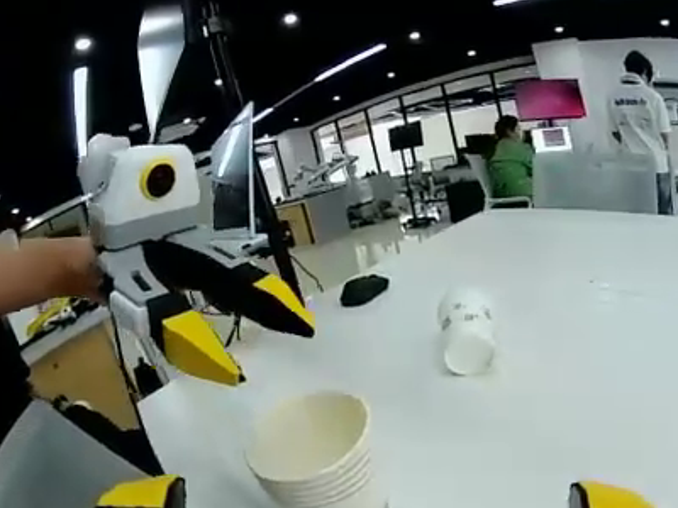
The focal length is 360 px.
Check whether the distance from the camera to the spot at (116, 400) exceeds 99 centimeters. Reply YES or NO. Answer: YES
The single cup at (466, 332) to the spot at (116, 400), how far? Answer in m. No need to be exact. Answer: 1.84 meters
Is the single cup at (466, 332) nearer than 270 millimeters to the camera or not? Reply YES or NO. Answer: NO
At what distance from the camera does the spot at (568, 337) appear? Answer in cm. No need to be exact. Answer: 36 centimeters
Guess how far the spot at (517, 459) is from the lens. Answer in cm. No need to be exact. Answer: 22 centimeters
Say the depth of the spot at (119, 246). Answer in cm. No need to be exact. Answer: 21 centimeters
